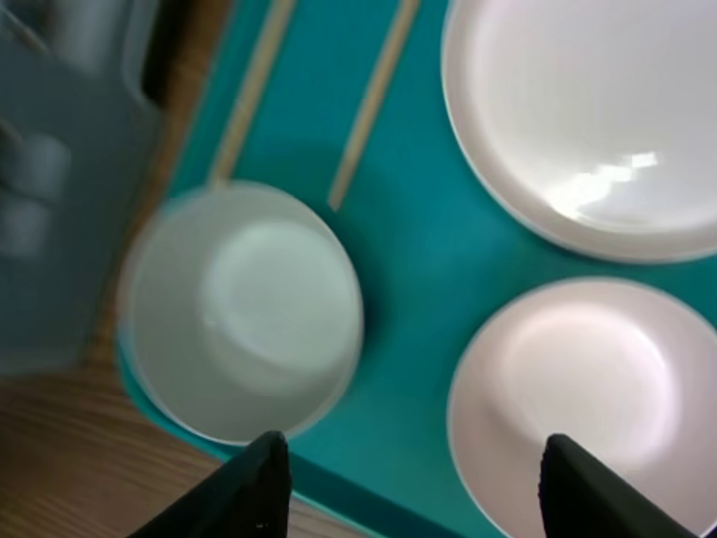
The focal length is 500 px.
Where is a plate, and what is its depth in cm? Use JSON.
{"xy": [240, 299], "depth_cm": 24.7}
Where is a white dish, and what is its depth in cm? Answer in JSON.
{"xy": [597, 364], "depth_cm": 21.6}
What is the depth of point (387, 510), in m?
0.243
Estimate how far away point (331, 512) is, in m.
0.236
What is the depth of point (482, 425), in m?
0.224
